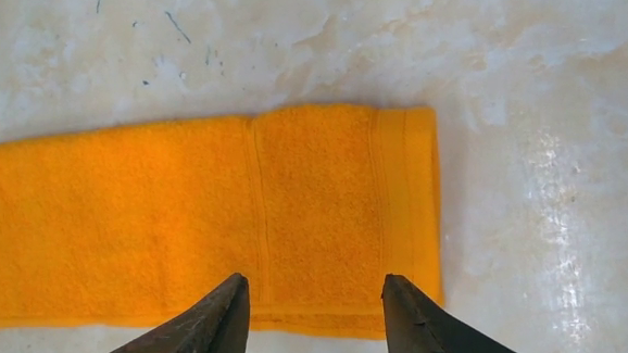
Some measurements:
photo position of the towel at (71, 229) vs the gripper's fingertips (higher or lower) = higher
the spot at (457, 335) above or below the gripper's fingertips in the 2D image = below
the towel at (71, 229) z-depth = 0.305 m
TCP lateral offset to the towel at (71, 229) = 0.166 m left
